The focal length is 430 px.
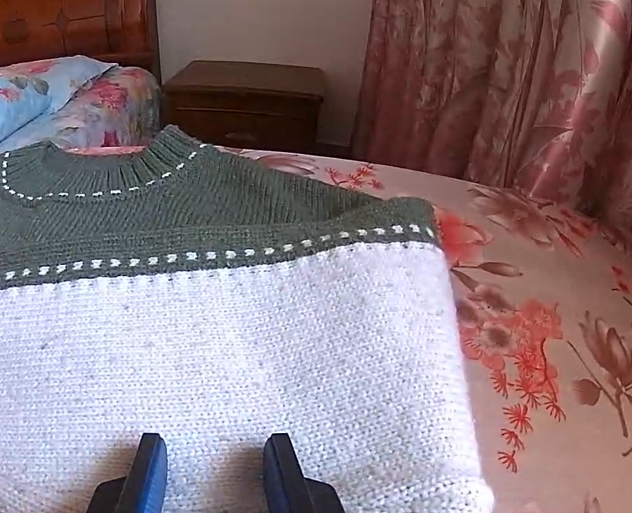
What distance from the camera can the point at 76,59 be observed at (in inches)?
44.75

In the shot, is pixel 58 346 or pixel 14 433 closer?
pixel 14 433

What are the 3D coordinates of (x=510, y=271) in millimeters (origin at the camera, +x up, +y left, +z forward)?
(-4, -118, 241)

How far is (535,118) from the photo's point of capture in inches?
12.84

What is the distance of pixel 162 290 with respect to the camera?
157 millimetres

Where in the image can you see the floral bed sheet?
[596,375]

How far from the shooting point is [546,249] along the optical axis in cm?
27.1

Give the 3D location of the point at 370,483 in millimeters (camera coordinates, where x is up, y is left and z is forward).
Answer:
(-59, -17, 103)

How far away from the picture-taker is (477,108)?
0.55 metres

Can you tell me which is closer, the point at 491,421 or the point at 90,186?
the point at 491,421

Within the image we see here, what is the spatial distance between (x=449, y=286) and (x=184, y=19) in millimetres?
1544

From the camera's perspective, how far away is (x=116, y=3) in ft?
3.91

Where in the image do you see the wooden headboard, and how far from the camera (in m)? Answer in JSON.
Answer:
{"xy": [28, 4], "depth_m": 1.132}

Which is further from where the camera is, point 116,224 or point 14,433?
point 116,224

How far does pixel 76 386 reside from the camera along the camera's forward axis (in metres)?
0.12

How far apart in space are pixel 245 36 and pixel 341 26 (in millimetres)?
339

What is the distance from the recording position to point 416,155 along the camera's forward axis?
2.695ft

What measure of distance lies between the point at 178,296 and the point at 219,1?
1.50 m

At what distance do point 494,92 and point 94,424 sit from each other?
0.51m

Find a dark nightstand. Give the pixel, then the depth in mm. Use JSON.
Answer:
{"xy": [245, 102], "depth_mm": 1207}
